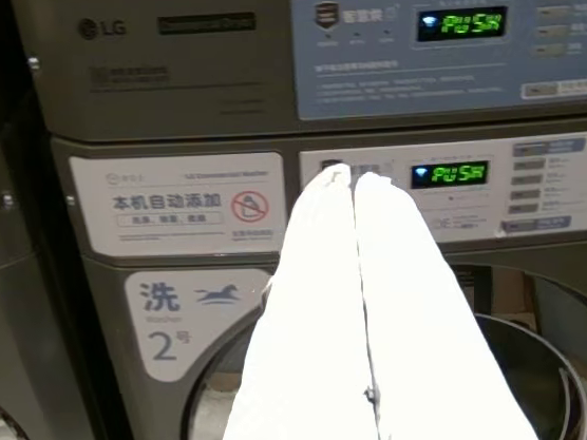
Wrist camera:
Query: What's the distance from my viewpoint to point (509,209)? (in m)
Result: ~0.650 m
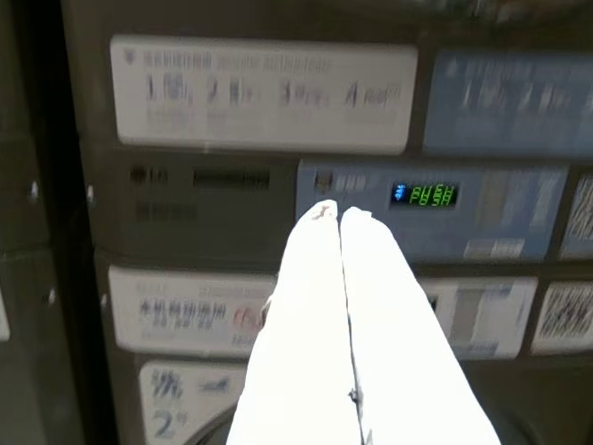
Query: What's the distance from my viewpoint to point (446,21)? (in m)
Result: ~0.556 m
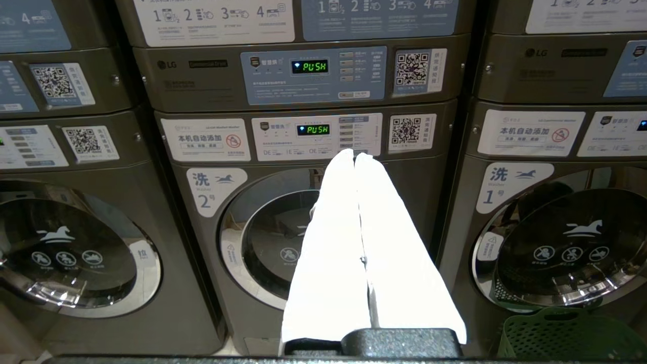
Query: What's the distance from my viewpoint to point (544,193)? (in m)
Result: ~0.805 m
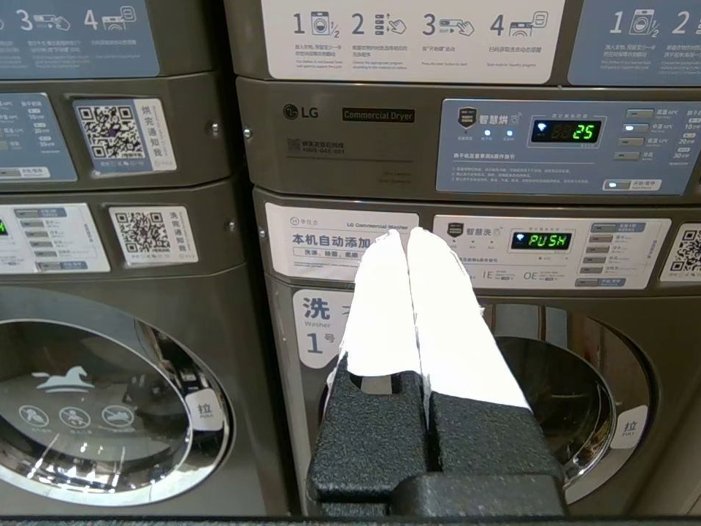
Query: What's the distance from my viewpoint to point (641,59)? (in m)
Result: ~0.453 m
